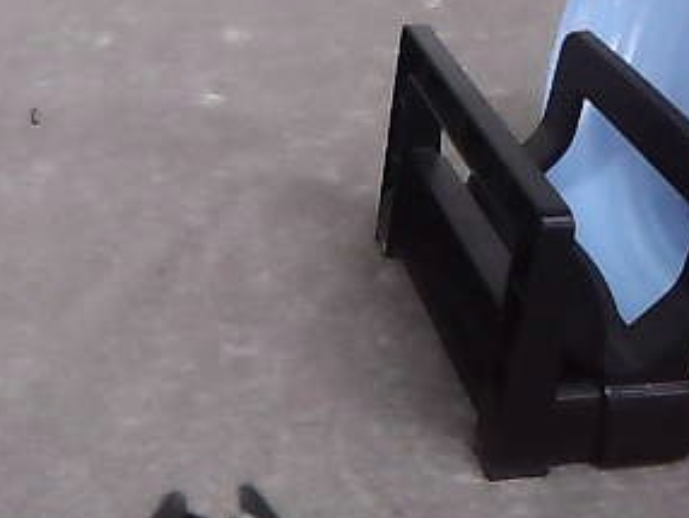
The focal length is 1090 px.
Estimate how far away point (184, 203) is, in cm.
40.3
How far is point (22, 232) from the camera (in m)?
0.386
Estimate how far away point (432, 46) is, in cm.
32.9
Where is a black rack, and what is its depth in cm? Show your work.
Location: (574, 384)
Endpoints: (646, 82), (680, 457)
Size in pixels = √((680 − 646)² + (457 − 82)²) = 377 px
Actual size ≈ 10.1 cm
Distance = focal length × actual size / size in pixels = 1090 × 10.1 / 377 = 29.2 cm
